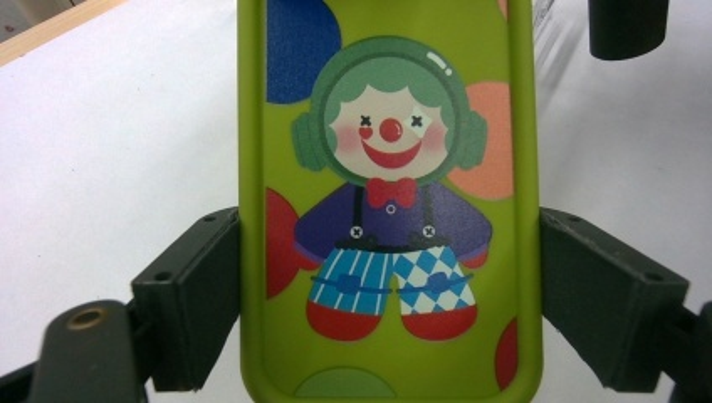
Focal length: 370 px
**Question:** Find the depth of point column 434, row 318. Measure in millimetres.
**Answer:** Its depth is about 82 mm.

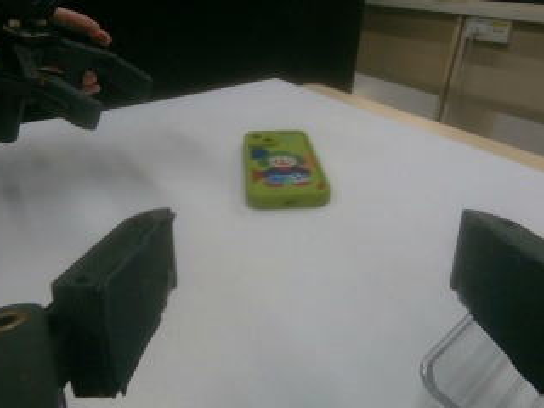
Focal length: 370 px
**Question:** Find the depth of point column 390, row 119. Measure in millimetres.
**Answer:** Its depth is about 517 mm.

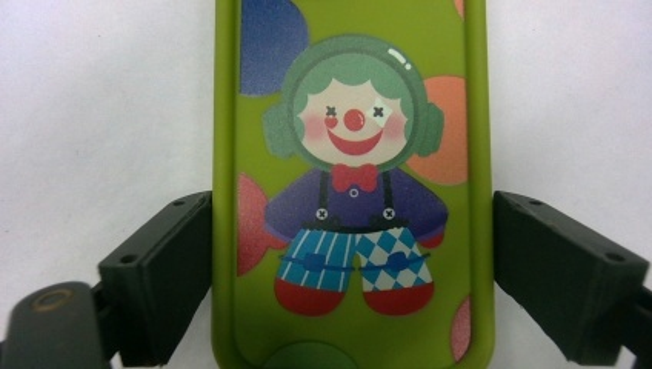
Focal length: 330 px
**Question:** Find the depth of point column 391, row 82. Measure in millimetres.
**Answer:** Its depth is about 84 mm.

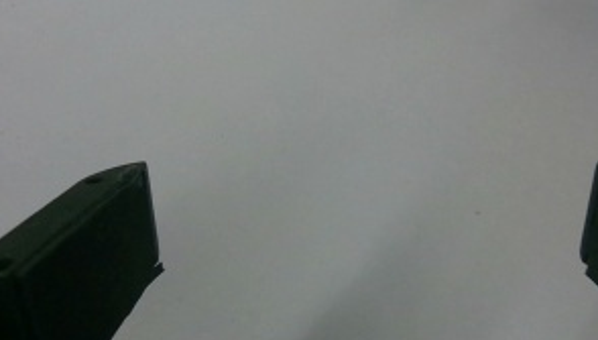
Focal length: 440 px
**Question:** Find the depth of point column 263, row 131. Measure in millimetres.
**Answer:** Its depth is about 215 mm.

